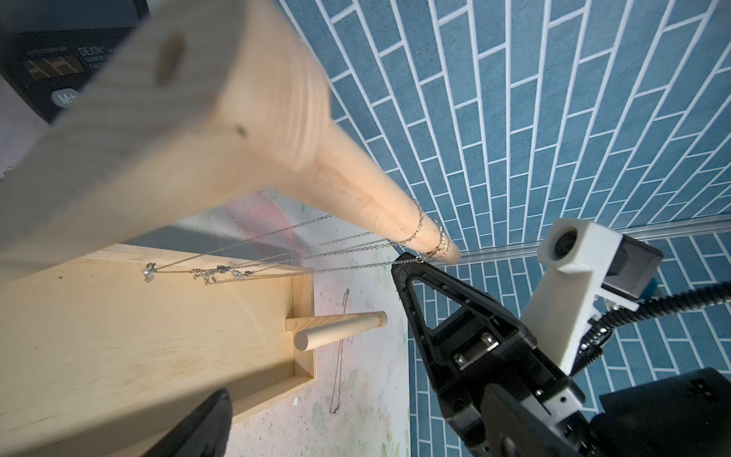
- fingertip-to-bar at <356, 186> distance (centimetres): 7.1
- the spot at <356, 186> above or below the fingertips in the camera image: above
